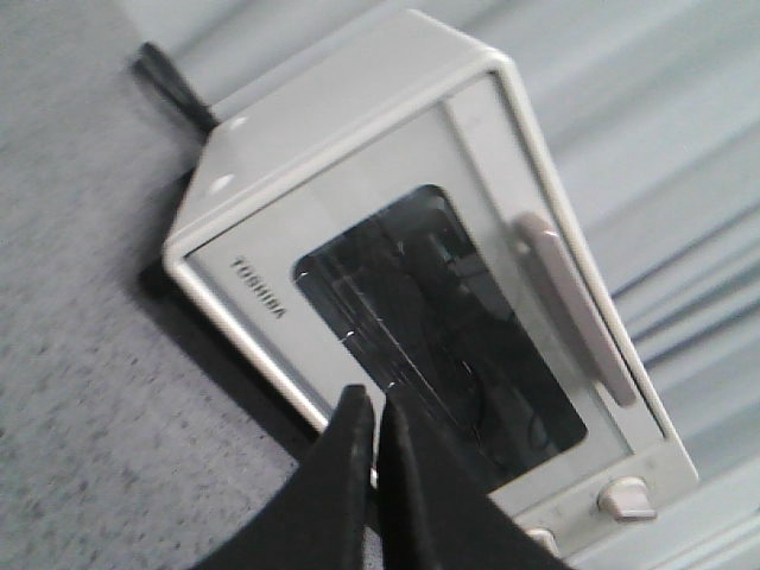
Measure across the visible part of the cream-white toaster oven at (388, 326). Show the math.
True size ~ 17.7 cm
Edge pixels: (269, 380), (583, 240)
Size in pixels = sqrt((583 - 269)**2 + (380 - 240)**2) = 344 px
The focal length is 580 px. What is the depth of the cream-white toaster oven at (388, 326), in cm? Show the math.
Distance = focal length * true size / size in pixels = 580 * 17.7 / 344 = 29.8 cm
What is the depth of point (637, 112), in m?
0.662
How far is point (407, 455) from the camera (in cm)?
8.3
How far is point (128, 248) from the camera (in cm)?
30.1
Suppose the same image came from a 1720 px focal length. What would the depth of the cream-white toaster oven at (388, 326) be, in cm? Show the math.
Distance = focal length * true size / size in pixels = 1720 * 17.7 / 344 = 88.5 cm
